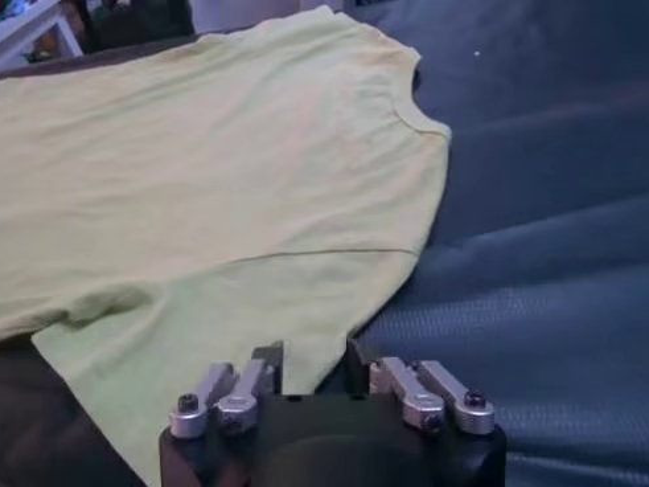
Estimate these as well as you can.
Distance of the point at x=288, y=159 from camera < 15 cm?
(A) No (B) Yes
A
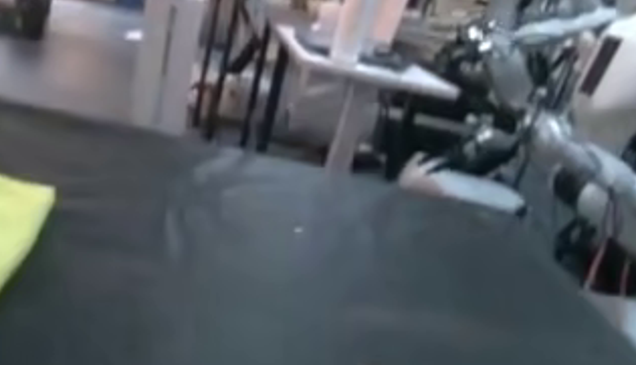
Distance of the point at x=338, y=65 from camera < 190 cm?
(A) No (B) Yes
B
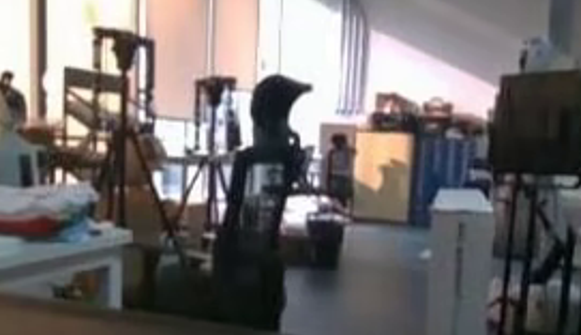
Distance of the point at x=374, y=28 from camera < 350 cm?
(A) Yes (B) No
B
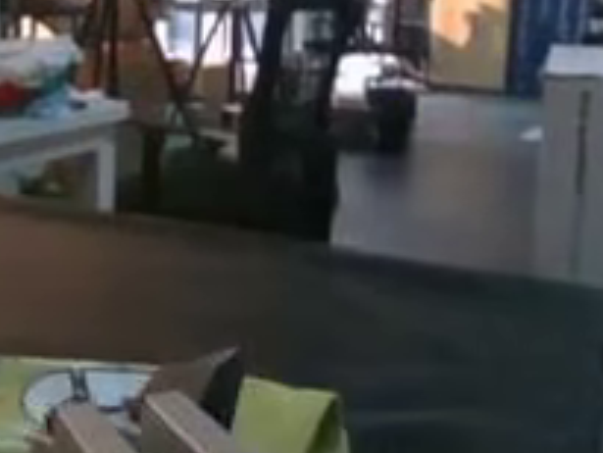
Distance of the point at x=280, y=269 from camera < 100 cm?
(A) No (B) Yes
B
